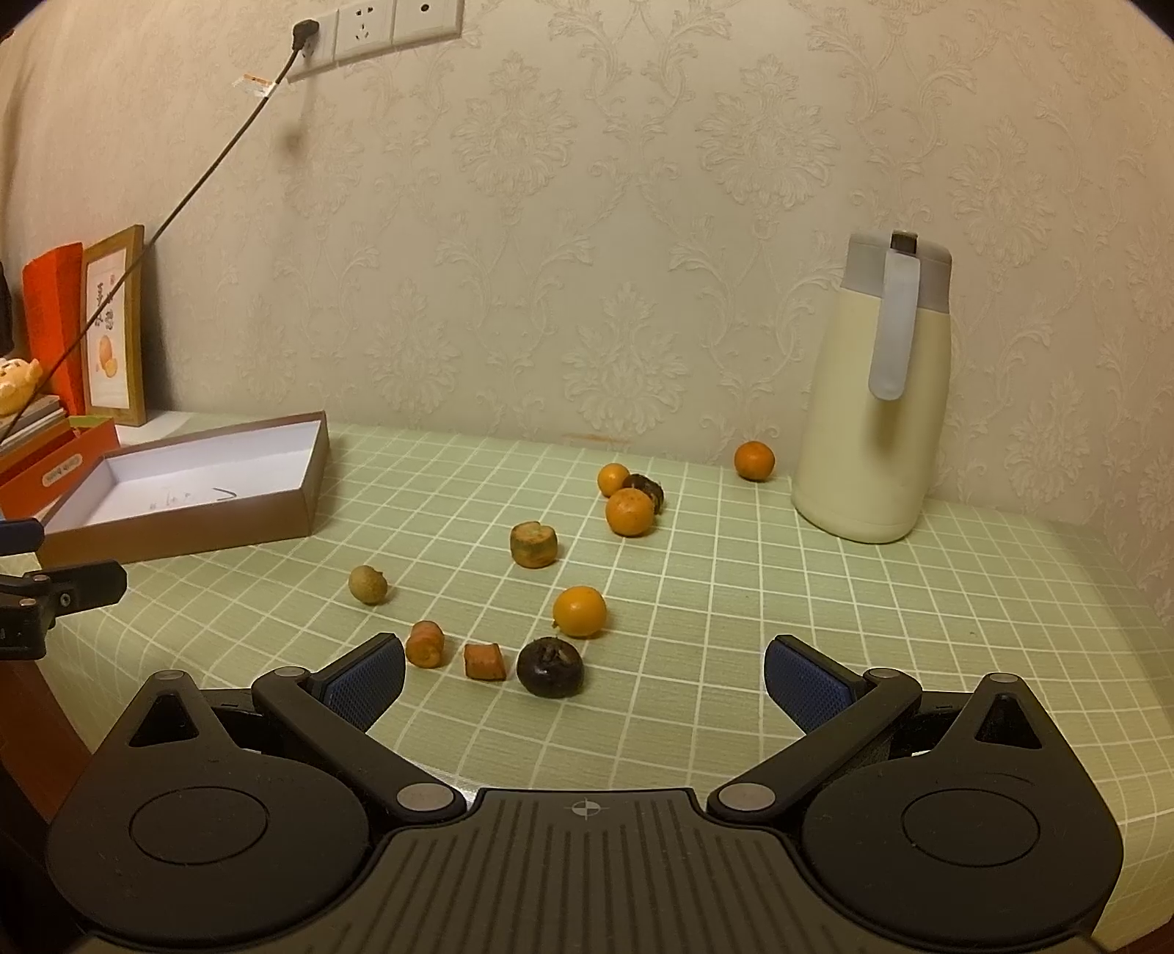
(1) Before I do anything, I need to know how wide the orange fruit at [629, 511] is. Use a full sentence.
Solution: Side to side, the width of the orange fruit at [629, 511] is about 4.0cm.
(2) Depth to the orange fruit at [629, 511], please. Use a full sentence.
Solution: The orange fruit at [629, 511] is at a depth of 44.8cm.
